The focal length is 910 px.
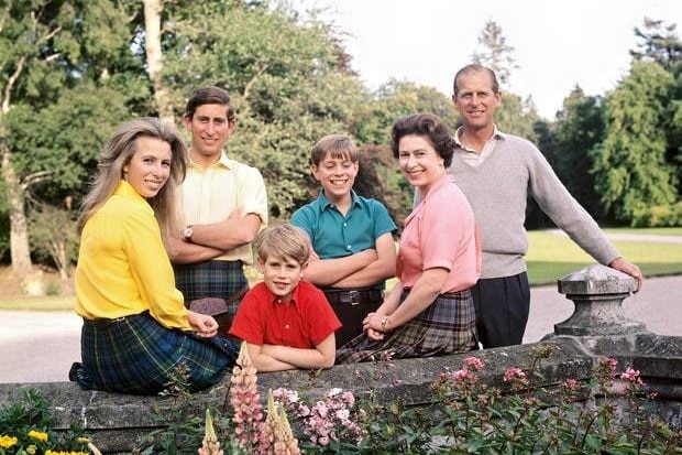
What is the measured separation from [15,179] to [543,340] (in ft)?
84.4

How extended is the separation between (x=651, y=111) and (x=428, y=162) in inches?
2156

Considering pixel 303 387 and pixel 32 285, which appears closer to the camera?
pixel 303 387

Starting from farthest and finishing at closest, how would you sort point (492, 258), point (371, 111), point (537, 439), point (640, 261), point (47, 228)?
point (371, 111) > point (47, 228) > point (640, 261) > point (492, 258) > point (537, 439)

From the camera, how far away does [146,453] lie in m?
2.83

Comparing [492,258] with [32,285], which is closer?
[492,258]

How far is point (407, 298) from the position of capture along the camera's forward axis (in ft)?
11.6

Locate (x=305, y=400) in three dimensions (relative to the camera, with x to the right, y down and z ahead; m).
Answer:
(-0.12, 0.56, 2.98)

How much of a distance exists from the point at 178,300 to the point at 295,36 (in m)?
24.6

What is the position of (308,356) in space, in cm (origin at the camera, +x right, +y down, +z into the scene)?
(-12, 47, 336)

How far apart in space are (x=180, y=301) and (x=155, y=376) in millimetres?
276

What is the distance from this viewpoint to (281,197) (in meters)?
27.9

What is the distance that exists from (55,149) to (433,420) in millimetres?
25036

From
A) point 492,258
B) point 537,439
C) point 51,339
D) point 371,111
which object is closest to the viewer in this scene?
point 537,439

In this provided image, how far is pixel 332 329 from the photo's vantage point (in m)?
3.39

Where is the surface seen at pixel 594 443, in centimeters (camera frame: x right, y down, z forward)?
(78, 66, 281)

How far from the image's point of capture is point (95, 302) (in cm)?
324

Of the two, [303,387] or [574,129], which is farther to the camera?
[574,129]

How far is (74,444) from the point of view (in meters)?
3.09

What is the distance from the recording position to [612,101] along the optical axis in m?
55.2

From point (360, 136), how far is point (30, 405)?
3321 cm

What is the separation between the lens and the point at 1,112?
27.3 metres

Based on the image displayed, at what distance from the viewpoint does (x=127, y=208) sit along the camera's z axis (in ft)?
10.5
